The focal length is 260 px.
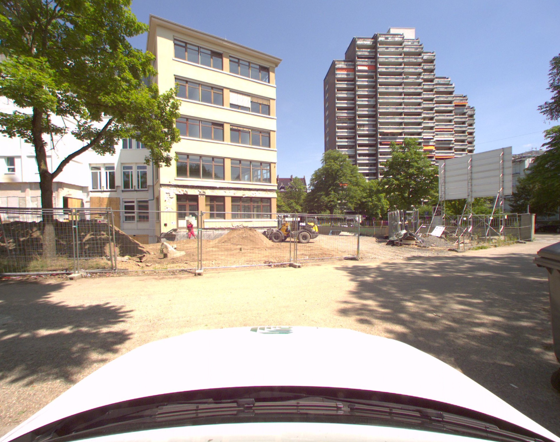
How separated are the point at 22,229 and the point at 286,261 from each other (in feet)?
37.9

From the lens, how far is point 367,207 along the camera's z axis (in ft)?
180

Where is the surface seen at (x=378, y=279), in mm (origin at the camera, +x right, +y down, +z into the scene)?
(2752, 1638, 7404)

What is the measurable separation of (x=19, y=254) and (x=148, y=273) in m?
6.00

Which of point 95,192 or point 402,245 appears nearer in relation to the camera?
point 402,245

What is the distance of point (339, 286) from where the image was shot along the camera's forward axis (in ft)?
21.5

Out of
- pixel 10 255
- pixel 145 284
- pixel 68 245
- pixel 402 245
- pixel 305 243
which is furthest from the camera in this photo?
pixel 305 243

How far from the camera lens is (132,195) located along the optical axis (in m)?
30.1

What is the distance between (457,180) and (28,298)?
27.4m

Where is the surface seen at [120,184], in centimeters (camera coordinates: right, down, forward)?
(-1882, -426, 2991)

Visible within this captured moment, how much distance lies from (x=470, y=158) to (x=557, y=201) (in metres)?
25.3

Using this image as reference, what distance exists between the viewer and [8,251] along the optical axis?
8.50 m

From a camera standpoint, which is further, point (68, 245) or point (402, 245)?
point (402, 245)

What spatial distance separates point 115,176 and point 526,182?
53911mm

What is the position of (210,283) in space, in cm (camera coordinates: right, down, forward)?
(-189, 169, 697)

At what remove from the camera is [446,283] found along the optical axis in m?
6.88

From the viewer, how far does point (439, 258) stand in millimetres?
12106

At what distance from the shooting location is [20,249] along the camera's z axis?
1001 centimetres

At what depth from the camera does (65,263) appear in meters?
8.05

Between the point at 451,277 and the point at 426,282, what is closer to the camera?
the point at 426,282

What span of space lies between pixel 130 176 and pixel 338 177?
1232 inches

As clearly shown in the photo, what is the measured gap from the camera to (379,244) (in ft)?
62.9

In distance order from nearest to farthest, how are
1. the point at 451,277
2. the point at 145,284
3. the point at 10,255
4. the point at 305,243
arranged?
the point at 145,284, the point at 451,277, the point at 10,255, the point at 305,243
